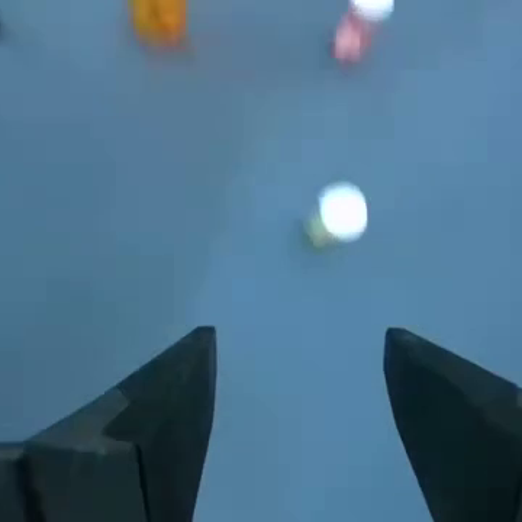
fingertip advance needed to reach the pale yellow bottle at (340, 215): 16.1 cm
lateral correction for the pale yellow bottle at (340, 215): right
